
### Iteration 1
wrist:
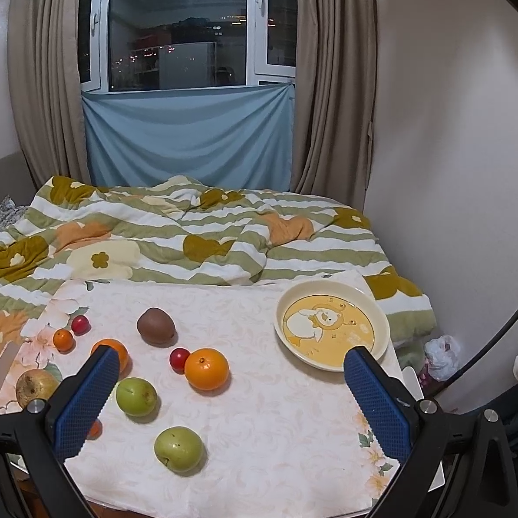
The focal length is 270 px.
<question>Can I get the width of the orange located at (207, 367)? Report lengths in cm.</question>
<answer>Probably around 5.9 centimeters.</answer>

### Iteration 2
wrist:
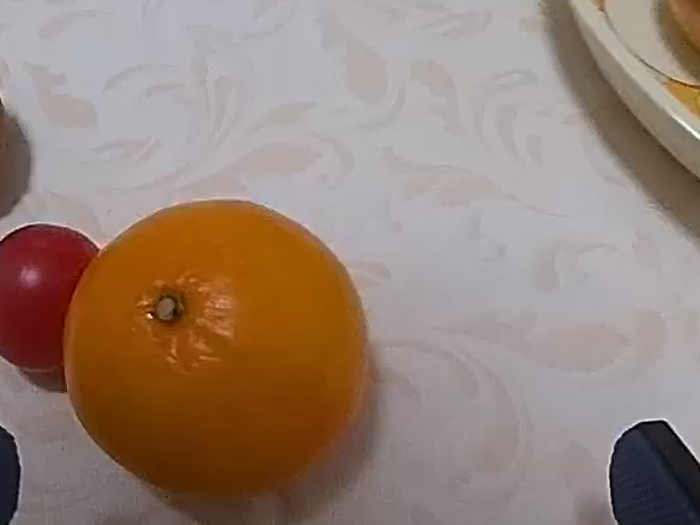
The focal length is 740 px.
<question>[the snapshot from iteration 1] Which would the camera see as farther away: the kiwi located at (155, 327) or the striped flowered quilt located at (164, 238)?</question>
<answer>The striped flowered quilt lies farther out.</answer>
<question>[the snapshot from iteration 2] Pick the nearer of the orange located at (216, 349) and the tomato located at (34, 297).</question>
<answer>The orange is in front.</answer>
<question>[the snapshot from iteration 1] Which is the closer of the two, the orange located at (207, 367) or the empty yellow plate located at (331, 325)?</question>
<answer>The orange is closer to the camera.</answer>
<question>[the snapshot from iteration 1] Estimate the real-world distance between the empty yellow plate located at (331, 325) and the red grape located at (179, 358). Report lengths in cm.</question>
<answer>Close to 25.7 centimeters.</answer>
